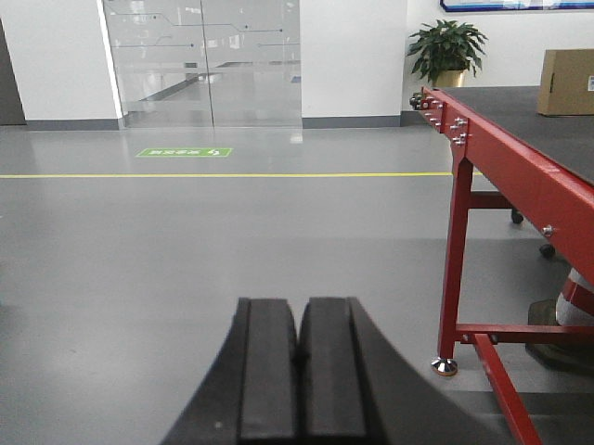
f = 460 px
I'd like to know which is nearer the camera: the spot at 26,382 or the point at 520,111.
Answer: point at 520,111
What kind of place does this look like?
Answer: It looks like a clean indoor industrial space with a smooth grey floor and white walls.
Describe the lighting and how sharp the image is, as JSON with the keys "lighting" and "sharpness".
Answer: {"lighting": "bright and even", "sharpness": "mostly clear"}
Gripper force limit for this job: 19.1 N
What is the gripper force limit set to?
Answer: 19.1 N
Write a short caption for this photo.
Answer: Gripper facing an open industrial floor
